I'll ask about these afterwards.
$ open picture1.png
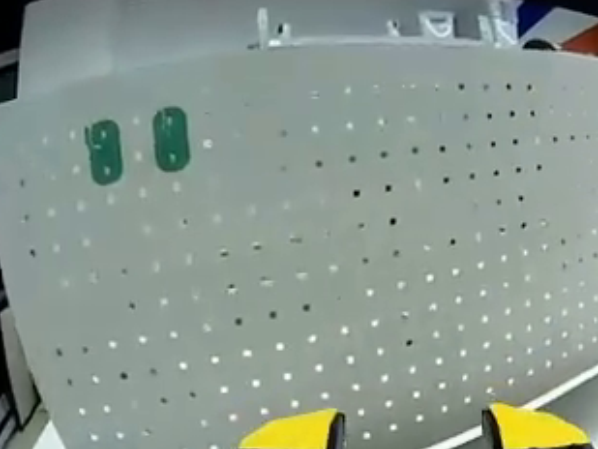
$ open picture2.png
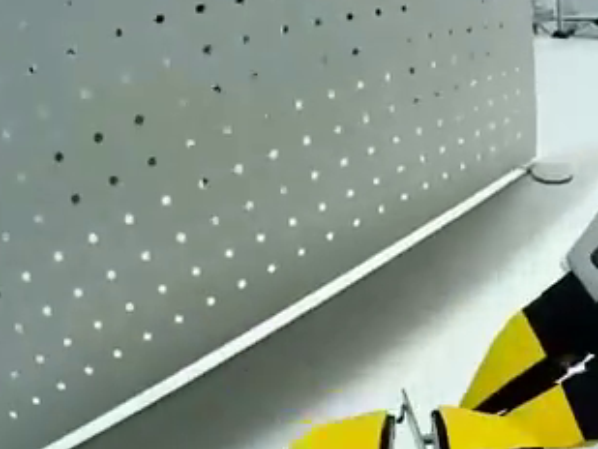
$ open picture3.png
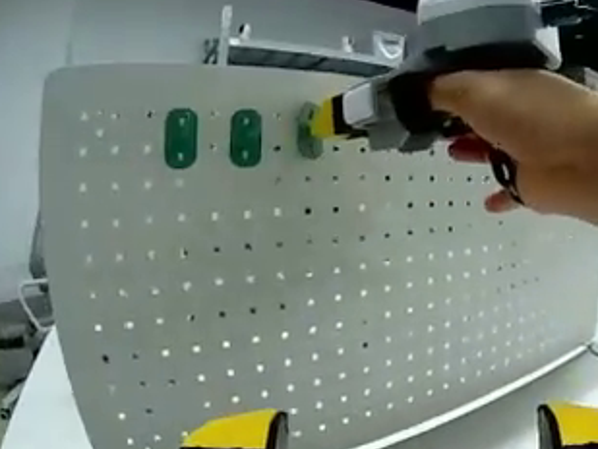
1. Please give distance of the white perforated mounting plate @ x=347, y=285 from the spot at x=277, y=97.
Approximately 6.7 inches.
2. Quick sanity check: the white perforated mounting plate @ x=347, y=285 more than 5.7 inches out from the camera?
yes
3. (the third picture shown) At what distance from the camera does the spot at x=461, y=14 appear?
Estimated at 6.9 inches.
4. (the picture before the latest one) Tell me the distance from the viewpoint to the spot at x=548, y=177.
Maybe 15.7 inches.
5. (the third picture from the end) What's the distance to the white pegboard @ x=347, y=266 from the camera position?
Around 12.1 inches.
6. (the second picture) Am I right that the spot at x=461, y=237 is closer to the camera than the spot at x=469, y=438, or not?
no
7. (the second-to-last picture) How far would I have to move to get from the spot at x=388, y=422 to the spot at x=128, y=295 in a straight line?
Somewhere around 7.8 inches.
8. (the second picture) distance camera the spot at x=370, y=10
Maybe 10.4 inches.
